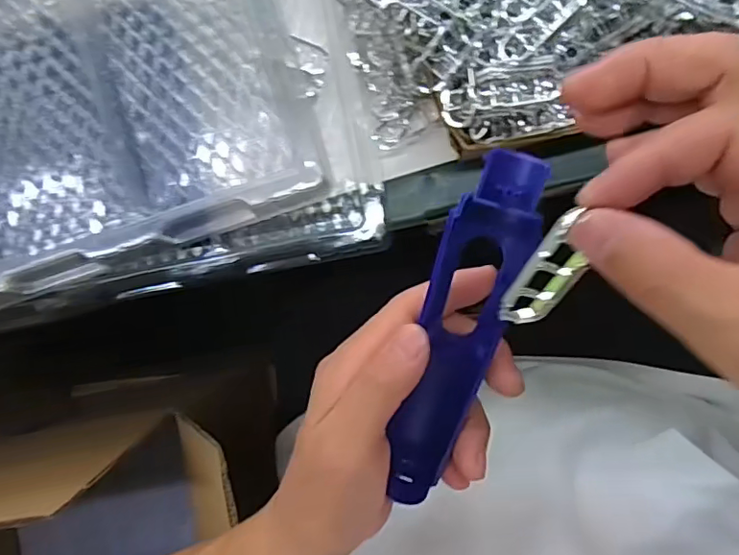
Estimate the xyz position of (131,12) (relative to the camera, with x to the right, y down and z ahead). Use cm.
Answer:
(-14.8, -16.5, 34.2)

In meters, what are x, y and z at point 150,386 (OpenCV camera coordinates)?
(-0.375, 0.186, 0.943)

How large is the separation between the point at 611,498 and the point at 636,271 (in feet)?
0.63

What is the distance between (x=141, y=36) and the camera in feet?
1.12

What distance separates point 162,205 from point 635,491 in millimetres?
331

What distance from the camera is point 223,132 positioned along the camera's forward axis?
0.35 metres

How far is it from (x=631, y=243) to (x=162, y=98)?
0.948 feet

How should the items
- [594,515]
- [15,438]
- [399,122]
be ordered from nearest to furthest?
1. [594,515]
2. [399,122]
3. [15,438]

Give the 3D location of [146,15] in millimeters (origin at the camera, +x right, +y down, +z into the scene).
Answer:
(-139, -163, 343)

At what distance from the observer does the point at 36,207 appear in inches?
13.73

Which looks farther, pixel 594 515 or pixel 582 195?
pixel 594 515

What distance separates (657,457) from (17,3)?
0.49 meters

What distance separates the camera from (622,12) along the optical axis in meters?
0.31

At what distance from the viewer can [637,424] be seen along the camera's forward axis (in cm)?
37.2

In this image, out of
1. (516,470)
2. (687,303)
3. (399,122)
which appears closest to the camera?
(687,303)

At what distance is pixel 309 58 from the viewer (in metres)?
0.38

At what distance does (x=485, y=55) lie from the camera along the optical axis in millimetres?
337

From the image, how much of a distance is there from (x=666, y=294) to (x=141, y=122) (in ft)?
1.02

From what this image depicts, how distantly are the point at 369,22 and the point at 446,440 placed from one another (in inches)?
10.51

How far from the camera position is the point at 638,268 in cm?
17.7

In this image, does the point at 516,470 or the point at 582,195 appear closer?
the point at 582,195

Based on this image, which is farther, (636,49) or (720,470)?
(720,470)

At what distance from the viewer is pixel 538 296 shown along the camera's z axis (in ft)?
0.69
